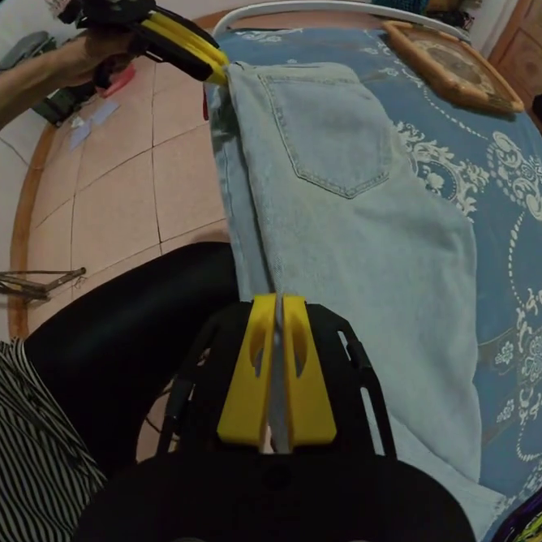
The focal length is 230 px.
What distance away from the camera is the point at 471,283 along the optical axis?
0.278m

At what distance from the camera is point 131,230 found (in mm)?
1011

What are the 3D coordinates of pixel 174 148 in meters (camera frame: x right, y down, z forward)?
(-0.507, -0.664, 1.086)

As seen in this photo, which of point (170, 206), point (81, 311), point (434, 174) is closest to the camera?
point (81, 311)

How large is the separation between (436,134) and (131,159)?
142.6 cm

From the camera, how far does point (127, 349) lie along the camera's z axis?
22.5cm

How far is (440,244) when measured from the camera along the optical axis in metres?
0.284

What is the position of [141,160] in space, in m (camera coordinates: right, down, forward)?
(-0.719, -0.644, 1.106)

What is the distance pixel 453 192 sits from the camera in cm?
32.5

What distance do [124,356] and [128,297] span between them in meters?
0.071

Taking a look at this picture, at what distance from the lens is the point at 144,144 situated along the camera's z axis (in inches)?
44.56

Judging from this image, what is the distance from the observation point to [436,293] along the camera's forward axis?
0.865 ft

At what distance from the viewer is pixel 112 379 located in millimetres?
207

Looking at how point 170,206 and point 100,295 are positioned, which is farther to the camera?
point 170,206

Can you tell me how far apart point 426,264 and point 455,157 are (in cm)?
28.6

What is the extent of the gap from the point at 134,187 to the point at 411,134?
1.235 m

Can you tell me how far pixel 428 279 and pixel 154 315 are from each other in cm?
35.7

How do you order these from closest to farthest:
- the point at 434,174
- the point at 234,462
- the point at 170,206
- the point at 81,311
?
the point at 234,462
the point at 81,311
the point at 434,174
the point at 170,206

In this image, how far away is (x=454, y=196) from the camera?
1.058 feet

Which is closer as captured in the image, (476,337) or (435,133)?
(476,337)

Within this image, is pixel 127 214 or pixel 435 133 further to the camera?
pixel 127 214

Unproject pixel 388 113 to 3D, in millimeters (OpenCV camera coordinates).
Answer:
(228, -323, 369)

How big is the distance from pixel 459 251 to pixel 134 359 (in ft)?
1.582
